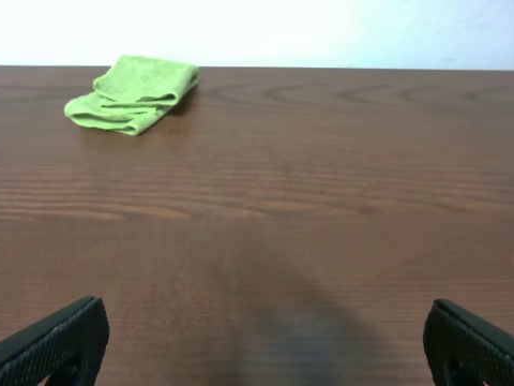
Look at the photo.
Measured against the claw, the green cloth at 145,85 lies left.
In the gripper's forward direction, the gap from the tips to the green cloth at 145,85 measures 40.8 centimeters.
